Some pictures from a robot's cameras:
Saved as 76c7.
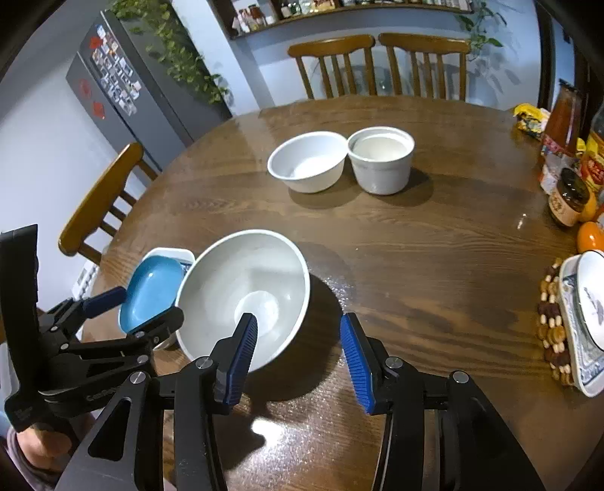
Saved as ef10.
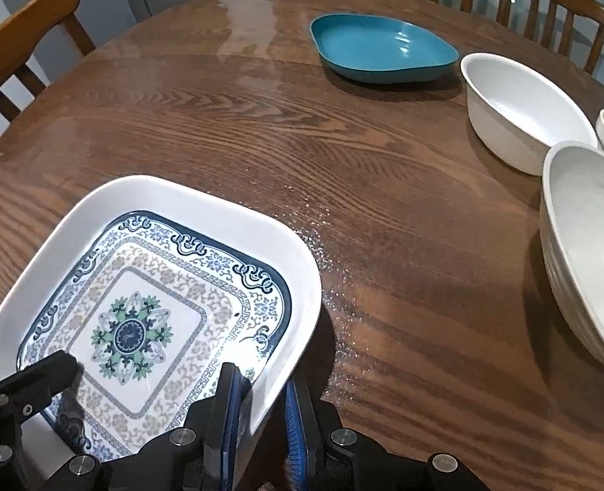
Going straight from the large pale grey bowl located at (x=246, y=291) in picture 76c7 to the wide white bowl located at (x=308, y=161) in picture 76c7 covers 0.225 m.
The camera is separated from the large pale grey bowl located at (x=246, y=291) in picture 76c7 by 0.263 m.
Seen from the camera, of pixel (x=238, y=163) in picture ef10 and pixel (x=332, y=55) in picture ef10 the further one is pixel (x=332, y=55) in picture ef10.
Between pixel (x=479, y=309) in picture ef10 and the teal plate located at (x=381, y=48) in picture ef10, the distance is 0.265 m.
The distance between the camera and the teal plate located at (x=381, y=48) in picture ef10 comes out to 0.287 m.
